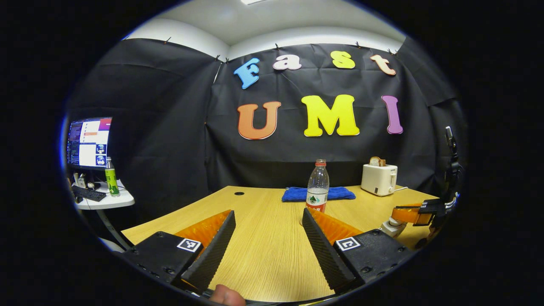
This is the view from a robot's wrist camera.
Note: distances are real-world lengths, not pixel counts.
As the crow flies, the point at (214, 83) to the point at (286, 64) is 60.8 cm.
As the crow flies, the point at (265, 196) to the point at (295, 255) is 42.9 cm.
As the crow flies, the point at (225, 82) to the point at (297, 241) is 119.7 cm.
